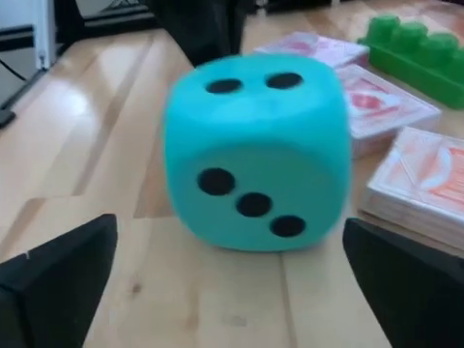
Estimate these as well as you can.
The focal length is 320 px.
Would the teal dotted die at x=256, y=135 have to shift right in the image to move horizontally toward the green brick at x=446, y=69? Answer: Yes.
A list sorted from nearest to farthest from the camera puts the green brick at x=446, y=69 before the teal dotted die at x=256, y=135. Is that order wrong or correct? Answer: Wrong.
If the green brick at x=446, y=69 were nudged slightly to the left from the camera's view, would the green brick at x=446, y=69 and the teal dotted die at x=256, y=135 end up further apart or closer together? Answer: Closer together.
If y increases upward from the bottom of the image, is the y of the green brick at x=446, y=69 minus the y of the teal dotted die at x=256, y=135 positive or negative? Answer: Positive.
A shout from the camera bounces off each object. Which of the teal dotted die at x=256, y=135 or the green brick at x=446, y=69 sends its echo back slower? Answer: The green brick.
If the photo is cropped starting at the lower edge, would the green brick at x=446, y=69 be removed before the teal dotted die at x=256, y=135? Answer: No.
